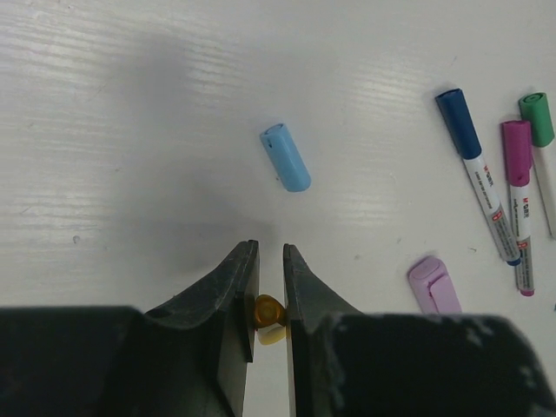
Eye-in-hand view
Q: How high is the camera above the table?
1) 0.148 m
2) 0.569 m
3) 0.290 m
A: 1
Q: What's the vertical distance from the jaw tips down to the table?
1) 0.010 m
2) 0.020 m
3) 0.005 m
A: 2
